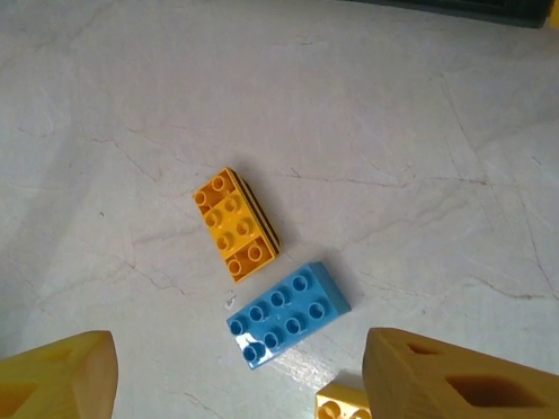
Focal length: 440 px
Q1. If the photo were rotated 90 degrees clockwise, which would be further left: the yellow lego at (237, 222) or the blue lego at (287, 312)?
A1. The blue lego

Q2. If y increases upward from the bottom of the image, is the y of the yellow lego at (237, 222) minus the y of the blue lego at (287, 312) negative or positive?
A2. Positive

